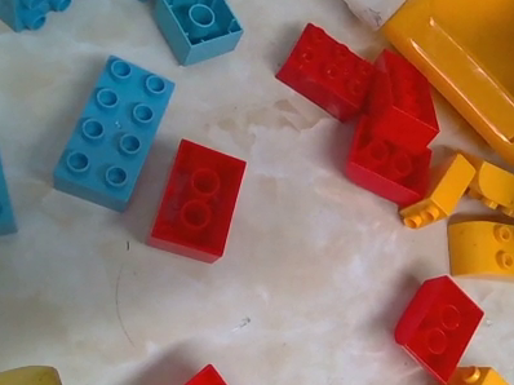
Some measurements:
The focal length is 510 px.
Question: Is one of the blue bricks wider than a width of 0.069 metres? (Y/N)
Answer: N

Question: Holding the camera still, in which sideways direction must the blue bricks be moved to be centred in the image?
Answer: right

